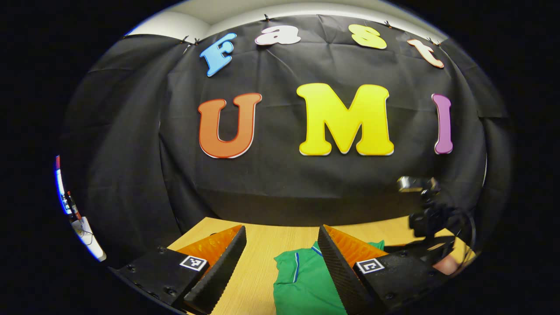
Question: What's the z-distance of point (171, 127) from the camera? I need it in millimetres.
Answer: 522 mm

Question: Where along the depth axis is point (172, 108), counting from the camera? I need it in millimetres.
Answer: 505 mm

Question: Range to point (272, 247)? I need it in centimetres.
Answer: 38.9 cm

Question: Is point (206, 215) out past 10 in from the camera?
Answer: yes

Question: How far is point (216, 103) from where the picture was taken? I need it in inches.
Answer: 18.8 in

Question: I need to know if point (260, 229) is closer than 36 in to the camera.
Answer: yes

